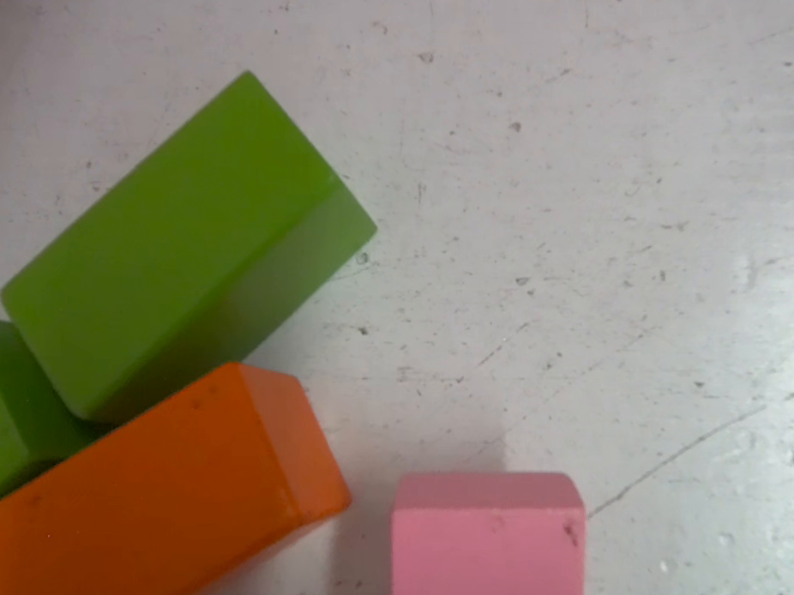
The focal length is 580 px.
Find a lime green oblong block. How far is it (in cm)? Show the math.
Position in the image: (224, 230)
Opposite edges: (54, 382), (316, 151)
Span in pixels = sqrt((316 - 54)^2 + (382 - 151)^2) = 349 px
True span ≈ 5.9 cm
Depth = focal length * true span / span in pixels = 580 * 5.9 / 349 = 9.8 cm
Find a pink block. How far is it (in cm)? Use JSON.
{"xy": [487, 533], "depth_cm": 8.4}
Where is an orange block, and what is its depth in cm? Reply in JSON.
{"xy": [218, 472], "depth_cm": 9.6}
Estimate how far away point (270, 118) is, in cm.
10.5
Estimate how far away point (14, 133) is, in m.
0.142
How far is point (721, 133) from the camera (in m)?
0.128
